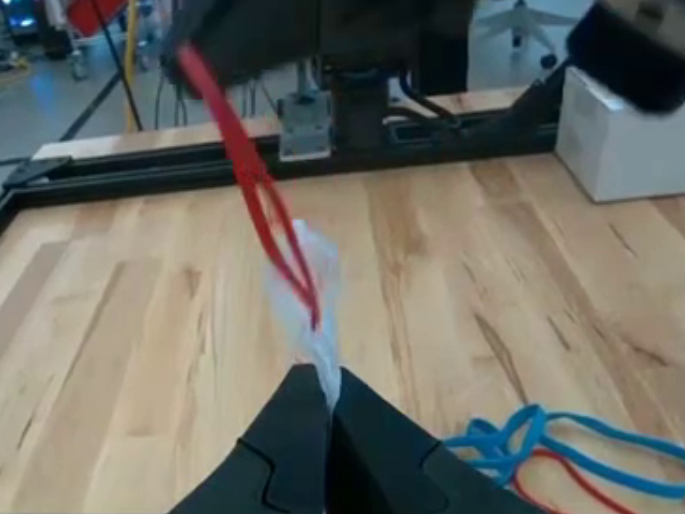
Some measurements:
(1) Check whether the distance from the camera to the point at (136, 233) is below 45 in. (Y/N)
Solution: Y.
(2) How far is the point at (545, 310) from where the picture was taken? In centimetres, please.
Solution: 41.6 cm.
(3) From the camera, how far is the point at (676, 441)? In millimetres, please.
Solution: 324 mm.
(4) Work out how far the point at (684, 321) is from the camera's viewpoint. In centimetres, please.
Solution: 39.8 cm.
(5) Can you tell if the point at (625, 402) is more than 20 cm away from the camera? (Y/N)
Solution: Y.
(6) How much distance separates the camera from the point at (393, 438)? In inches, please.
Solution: 3.0 in.
